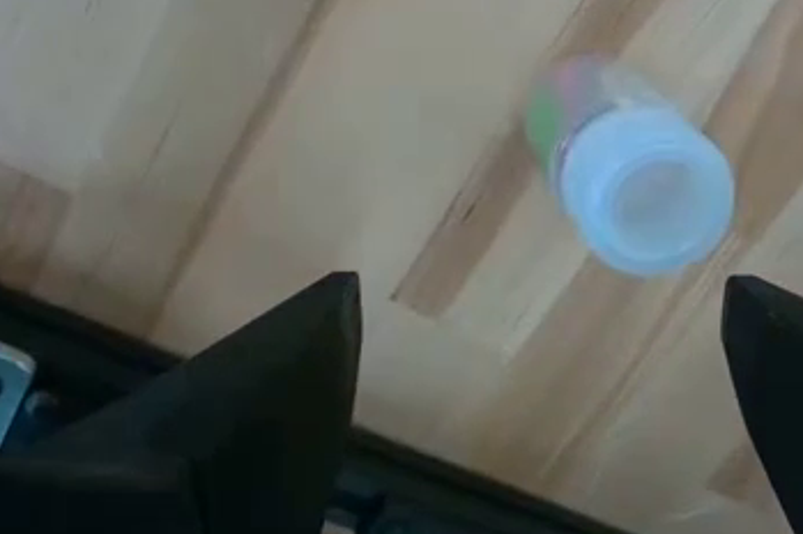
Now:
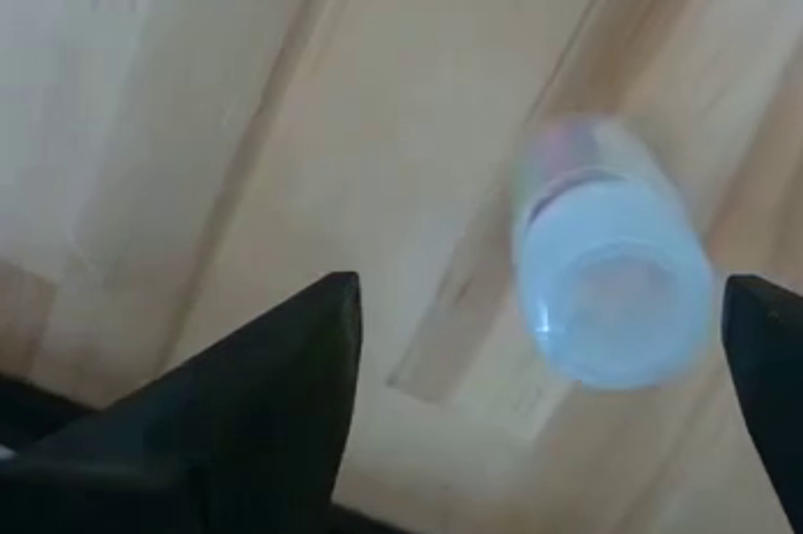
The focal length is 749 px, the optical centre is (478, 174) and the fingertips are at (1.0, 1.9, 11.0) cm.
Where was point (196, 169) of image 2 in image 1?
[229, 93]
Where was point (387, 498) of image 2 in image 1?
[382, 410]
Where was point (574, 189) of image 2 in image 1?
[608, 113]
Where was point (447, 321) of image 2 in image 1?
[452, 239]
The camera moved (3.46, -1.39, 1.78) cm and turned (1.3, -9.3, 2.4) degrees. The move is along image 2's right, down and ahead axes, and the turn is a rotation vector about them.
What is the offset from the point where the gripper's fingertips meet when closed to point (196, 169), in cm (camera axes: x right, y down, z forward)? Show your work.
Same point in image 1: (229, 93)
Lens distortion: small
Corrected for the turn = (229, 93) rotated by (-1.3, 9.3, -2.4) degrees = (356, 121)
Shift in x = 356 − 196 = 160 px
Pixels from centre = 356 − 478 = -122 px
Depth = (focal length × move right − pixels from centre × move ahead) ÷ shift = (749 × 3.46 − (-122) × 1.78) ÷ 160 = (2591.54 − (-217.16)) ÷ 160 = 2808.7 ÷ 160 = 17.6 cm
Right of the camera = (x − centre x) × depth ÷ focal length = (196 − 478) × 17.6 ÷ 749 = -6.6 cm
Down from the camera = (y − centre y) × depth ÷ focal length = (169 − 174) × 17.6 ÷ 749 = -0.1 cm
Offset = (right, down, depth) − fingertips = (-6.6, -0.1, 17.6) − (1.0, 1.9, 11.0) = (-7.6, -2.0, 6.6) cm
Between the fingers? no
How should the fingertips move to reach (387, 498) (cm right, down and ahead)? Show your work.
Same point in image 1: (382, 410)
Lens distortion: small
Corrected for the turn = (382, 410) rotated by (-1.3, 9.3, -2.4) degrees = (514, 429)
Shift in x = 514 − 387 = 127 px
Pixels from centre = 514 − 478 = 36 px
Depth = (focal length × move right − pixels from centre × move ahead) ÷ shift = (749 × 3.46 − 36 × 1.78) ÷ 127 = (2591.54 − 64.08) ÷ 127 = 2527.46 ÷ 127 = 19.9 cm
Right of the camera = (x − centre x) × depth ÷ focal length = (387 − 478) × 19.9 ÷ 749 = -2.4 cm
Down from the camera = (y − centre y) × depth ÷ focal length = (498 − 174) × 19.9 ÷ 749 = 8.6 cm
Offset = (right, down, depth) − fingertips = (-2.4, 8.6, 19.9) − (1.0, 1.9, 11.0) = (-3.4, 6.7, 8.9) cm
Between the fingers? no
